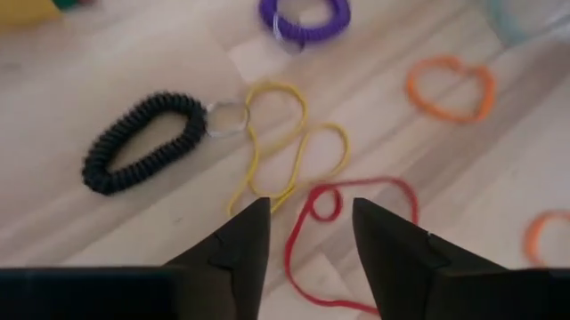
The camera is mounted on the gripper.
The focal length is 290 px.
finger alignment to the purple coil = Left: 0.2 inches, up: 2.7 inches
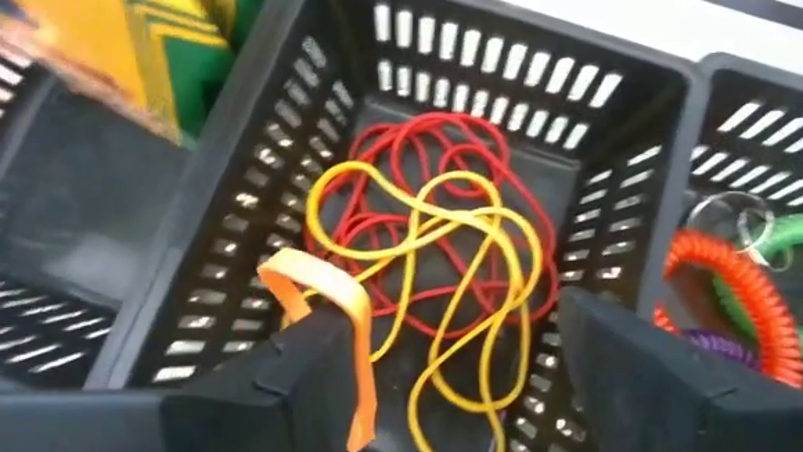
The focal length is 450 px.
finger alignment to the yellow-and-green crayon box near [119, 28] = Left: 3.0 inches, up: 2.4 inches
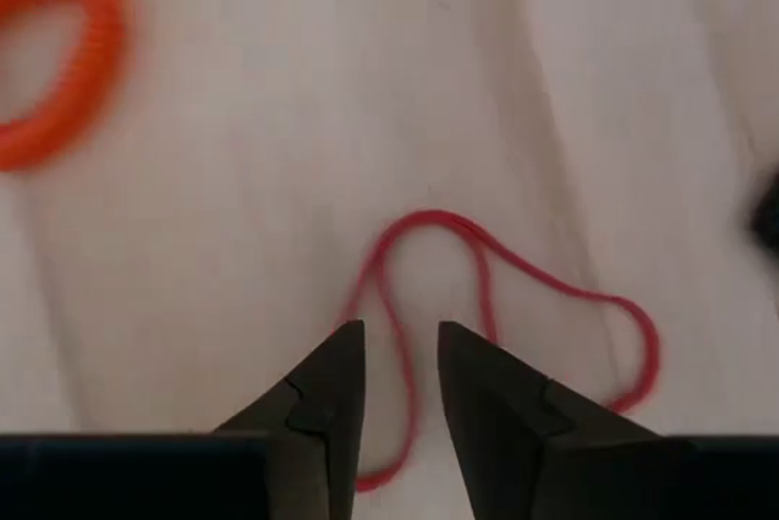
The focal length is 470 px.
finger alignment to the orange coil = Left: 3.8 inches, up: 1.7 inches
